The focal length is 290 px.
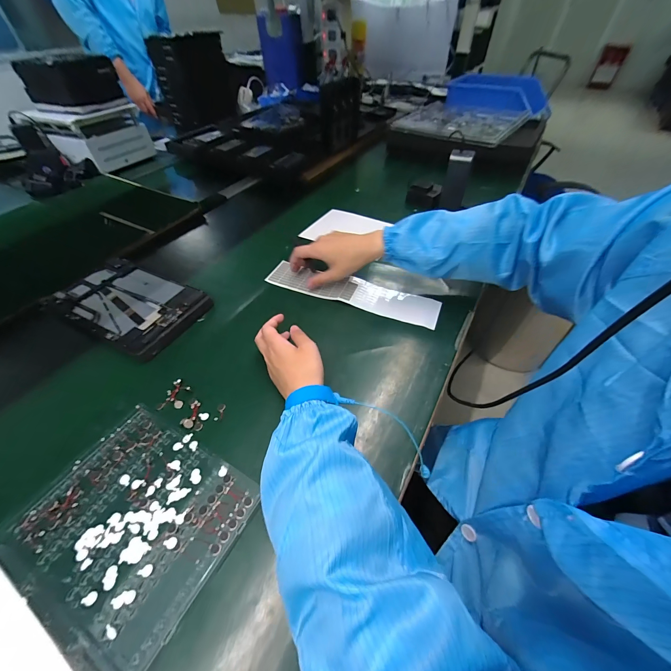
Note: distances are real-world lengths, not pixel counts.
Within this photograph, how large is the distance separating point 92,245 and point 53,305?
0.678 ft

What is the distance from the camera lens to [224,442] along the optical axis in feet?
1.168

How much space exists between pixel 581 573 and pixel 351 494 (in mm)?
161

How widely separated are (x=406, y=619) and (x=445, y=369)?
0.285m

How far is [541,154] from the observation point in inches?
66.91

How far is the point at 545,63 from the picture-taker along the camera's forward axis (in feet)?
6.247

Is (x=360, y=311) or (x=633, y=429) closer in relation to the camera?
(x=633, y=429)

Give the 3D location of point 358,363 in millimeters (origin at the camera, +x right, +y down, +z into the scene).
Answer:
(34, 42, 438)

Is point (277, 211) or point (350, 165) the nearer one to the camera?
point (277, 211)

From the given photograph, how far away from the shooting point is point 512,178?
0.897 meters

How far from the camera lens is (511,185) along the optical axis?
910mm

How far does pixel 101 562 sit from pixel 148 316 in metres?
0.329

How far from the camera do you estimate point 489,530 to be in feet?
1.138

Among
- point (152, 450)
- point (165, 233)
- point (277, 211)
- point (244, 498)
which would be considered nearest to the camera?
point (244, 498)

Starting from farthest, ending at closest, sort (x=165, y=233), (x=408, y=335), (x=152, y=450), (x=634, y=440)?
(x=165, y=233)
(x=408, y=335)
(x=152, y=450)
(x=634, y=440)

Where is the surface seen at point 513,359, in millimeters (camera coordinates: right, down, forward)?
(794, 107, 1308)

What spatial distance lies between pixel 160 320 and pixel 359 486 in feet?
1.322

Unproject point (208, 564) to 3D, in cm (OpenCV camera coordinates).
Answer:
(-12.1, 21.8, 28.0)

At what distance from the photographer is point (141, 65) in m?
1.445

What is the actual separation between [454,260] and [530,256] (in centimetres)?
9.6

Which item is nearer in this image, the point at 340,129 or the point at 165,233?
the point at 165,233

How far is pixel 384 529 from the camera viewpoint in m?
0.255

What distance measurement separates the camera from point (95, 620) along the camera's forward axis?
255mm
